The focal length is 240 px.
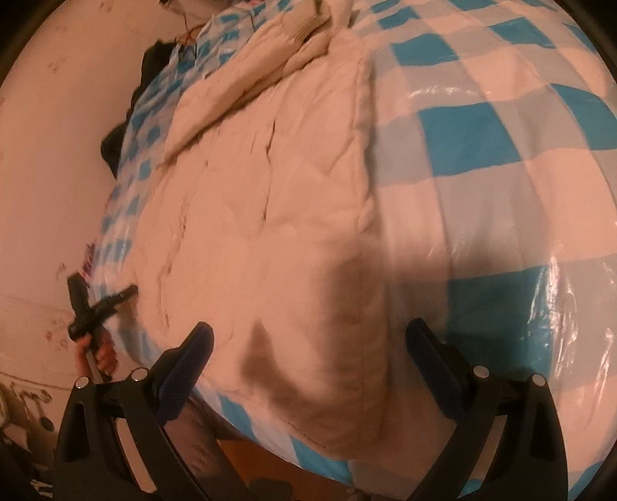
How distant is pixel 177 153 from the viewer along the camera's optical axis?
1.319 ft

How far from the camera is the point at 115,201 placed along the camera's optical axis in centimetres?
56.2

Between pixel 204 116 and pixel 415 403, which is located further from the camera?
pixel 204 116

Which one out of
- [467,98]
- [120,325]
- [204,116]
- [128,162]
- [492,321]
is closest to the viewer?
[492,321]

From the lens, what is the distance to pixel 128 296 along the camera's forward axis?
34.3cm

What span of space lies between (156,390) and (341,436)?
0.333ft

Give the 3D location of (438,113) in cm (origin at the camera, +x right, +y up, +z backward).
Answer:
(8.8, 10.0, -12.4)

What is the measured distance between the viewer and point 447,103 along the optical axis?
0.12 m

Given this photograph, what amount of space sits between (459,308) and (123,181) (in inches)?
34.16

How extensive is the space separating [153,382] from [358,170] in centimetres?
15.1

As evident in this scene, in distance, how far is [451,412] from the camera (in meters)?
0.06

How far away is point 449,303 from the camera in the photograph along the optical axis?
107mm

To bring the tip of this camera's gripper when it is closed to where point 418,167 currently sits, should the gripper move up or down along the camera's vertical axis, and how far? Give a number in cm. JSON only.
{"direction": "up", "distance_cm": 9.3}

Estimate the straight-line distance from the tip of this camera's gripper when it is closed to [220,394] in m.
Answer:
0.17

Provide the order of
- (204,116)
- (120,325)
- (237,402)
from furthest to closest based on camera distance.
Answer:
(120,325)
(204,116)
(237,402)

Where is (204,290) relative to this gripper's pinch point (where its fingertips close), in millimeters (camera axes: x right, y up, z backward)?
(-117, 1, -112)

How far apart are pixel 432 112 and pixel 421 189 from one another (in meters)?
0.06

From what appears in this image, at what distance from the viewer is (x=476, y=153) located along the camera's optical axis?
0.348ft

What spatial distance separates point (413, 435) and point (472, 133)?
18.7cm

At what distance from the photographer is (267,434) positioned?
173mm

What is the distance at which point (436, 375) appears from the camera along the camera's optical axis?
3.06 inches

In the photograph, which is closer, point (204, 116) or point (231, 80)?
point (231, 80)

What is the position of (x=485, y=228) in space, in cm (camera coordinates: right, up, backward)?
(9.2, 1.6, -9.9)

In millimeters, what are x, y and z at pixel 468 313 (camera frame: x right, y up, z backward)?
(80, -28, -99)

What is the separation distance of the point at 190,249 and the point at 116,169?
0.69 metres

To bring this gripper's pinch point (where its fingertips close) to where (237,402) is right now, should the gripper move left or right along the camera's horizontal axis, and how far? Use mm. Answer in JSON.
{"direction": "left", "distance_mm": 73}

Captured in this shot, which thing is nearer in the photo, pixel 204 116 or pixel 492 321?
pixel 492 321
